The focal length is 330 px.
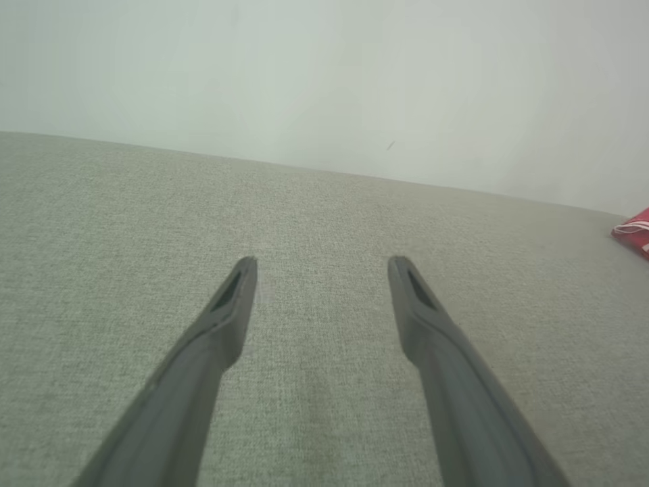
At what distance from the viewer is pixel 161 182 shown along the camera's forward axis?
11.03 inches

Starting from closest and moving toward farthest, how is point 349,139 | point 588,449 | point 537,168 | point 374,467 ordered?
point 374,467, point 588,449, point 349,139, point 537,168

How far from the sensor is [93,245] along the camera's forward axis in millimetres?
197

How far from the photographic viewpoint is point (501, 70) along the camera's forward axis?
1.753ft

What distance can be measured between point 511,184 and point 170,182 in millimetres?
638

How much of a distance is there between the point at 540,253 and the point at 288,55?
41.4 centimetres

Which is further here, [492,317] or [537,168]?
[537,168]

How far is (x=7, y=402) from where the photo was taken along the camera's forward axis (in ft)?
0.392

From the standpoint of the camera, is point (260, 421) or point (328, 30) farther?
point (328, 30)

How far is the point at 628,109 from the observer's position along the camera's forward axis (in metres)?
0.611

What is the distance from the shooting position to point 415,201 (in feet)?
1.204

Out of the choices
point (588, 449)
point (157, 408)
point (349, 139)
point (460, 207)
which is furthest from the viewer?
point (349, 139)

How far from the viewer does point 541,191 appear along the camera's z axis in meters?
0.681

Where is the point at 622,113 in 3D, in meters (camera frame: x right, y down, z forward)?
(0.568, -0.247, 0.613)

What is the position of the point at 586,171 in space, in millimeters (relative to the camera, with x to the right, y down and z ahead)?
(542, -149, 672)

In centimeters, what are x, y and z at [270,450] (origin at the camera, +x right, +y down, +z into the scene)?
(-2.2, 8.6, 13.0)

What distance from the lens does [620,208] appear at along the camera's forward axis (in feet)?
2.442

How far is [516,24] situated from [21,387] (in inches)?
27.01

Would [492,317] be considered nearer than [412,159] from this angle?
Yes

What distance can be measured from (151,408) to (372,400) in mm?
122

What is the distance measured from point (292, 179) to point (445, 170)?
15.01 inches

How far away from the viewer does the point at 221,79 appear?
1.555 ft

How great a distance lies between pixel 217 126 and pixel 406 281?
49.8 cm
